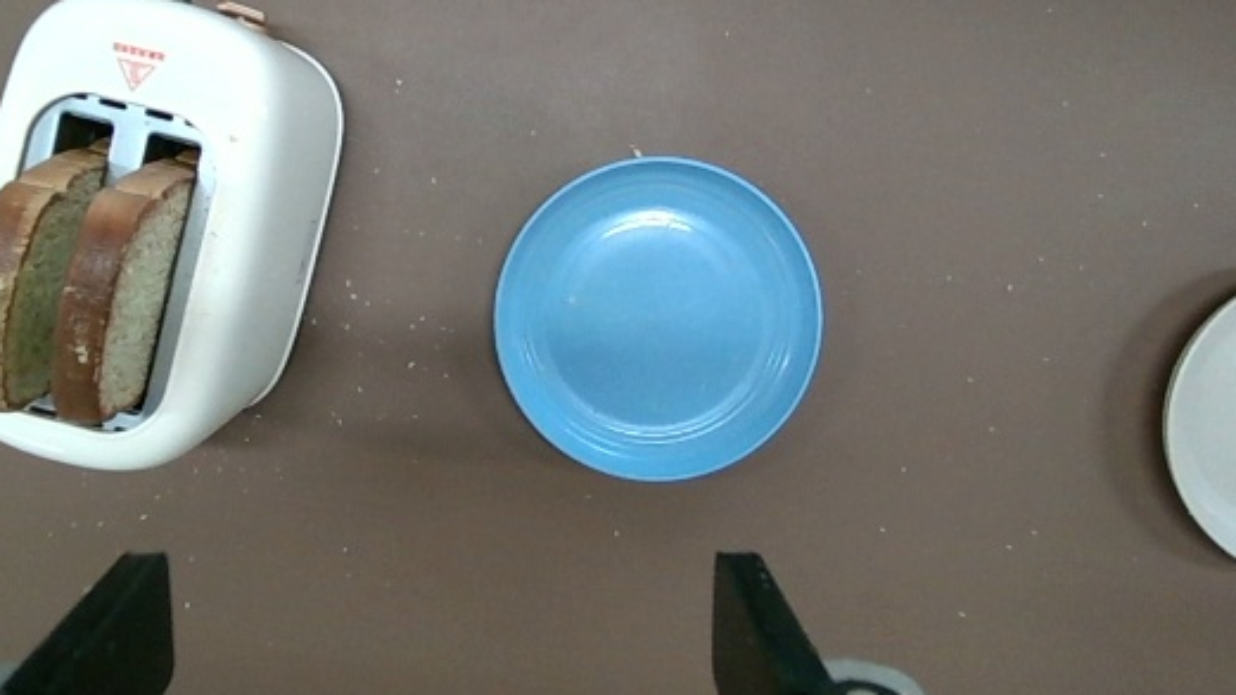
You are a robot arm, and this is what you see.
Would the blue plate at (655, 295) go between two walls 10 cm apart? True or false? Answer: False.
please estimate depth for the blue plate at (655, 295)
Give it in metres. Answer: 0.574 m, roughly.
